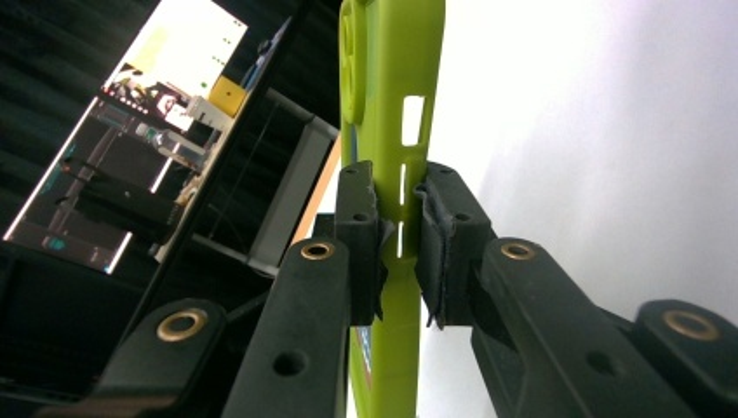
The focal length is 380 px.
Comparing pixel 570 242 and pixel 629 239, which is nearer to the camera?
pixel 629 239

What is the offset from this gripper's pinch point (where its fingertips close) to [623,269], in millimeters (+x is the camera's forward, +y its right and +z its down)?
(54, 103, 25)

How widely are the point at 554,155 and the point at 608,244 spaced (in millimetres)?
69

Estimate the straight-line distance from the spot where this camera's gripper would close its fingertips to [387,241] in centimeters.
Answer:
1.4

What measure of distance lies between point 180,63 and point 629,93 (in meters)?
1.800

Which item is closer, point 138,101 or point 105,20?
point 138,101

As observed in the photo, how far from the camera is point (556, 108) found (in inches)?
9.52

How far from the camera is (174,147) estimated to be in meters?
1.310

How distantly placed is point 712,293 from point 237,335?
16.6 centimetres

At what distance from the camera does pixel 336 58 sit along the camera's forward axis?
7.908 feet

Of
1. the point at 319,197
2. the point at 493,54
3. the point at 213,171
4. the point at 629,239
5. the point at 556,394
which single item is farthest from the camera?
the point at 213,171

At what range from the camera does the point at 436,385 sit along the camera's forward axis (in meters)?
0.219

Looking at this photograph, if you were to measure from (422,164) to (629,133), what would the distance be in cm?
15.7

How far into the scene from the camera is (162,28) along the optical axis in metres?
1.613

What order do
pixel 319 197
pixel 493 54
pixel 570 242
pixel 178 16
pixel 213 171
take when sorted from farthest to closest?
1. pixel 178 16
2. pixel 213 171
3. pixel 319 197
4. pixel 493 54
5. pixel 570 242

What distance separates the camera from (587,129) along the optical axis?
0.708 feet

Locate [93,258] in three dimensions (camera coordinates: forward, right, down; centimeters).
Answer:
(135.0, -99.4, 17.7)

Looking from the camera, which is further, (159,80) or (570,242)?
(159,80)

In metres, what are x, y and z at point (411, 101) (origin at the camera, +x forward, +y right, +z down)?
(0.089, 0.010, -0.025)

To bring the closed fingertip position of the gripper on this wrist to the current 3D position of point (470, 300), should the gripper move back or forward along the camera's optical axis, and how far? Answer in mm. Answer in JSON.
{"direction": "back", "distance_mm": 26}

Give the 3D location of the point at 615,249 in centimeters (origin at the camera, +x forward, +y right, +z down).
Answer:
(17.3, 11.4, 1.9)

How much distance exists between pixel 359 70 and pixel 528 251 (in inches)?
2.87

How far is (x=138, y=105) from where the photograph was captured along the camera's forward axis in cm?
150.9

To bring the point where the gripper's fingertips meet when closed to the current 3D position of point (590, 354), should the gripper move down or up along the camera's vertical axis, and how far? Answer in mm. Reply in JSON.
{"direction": "down", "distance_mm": 18}

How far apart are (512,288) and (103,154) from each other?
1711 millimetres

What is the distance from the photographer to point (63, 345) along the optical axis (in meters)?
1.412

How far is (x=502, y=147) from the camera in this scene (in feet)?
0.878
